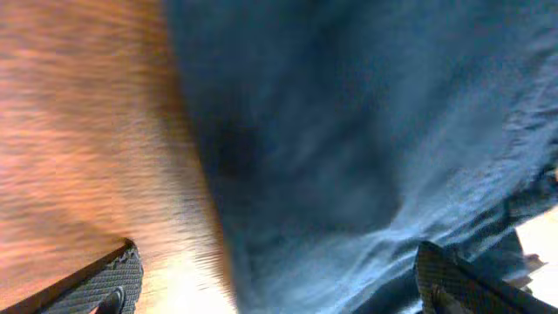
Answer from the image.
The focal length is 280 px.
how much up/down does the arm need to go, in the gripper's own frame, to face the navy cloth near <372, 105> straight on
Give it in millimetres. Up 41 mm.
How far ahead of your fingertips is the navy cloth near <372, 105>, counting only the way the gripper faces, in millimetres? ~40 mm.
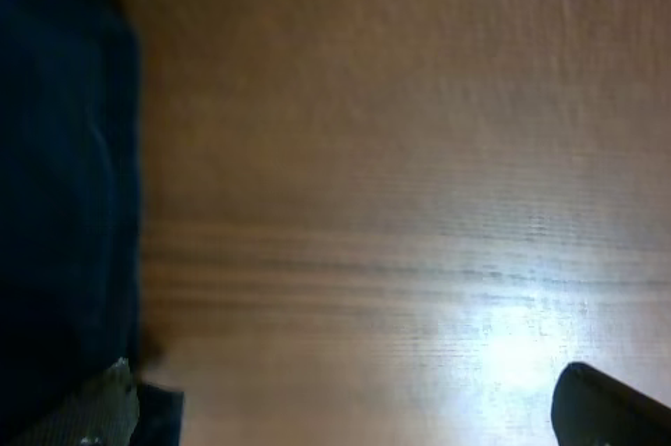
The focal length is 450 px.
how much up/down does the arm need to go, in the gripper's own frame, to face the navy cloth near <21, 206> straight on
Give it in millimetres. Up 7 mm.
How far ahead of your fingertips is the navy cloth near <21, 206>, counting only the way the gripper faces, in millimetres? ~77 mm.
